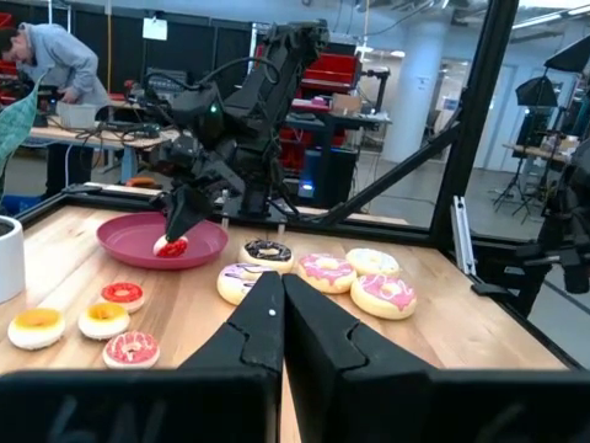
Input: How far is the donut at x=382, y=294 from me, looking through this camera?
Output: I'd estimate 49.4 centimetres.
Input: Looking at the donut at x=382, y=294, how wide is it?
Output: Looks like 7.6 centimetres.
